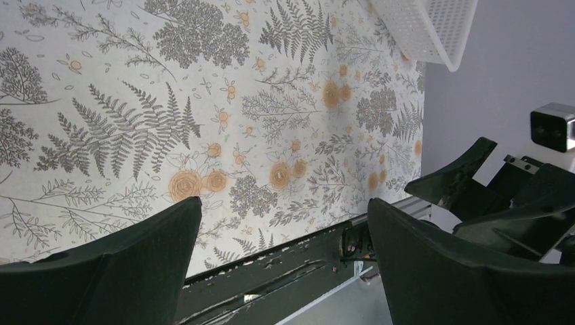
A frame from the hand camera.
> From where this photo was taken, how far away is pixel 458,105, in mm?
748mm.
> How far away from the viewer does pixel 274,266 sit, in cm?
45.2cm.
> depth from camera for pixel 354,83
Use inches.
21.3in.
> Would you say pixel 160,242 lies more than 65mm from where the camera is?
Yes.
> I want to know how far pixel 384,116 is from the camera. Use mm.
625mm.
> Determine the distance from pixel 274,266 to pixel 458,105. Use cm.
63.1cm.
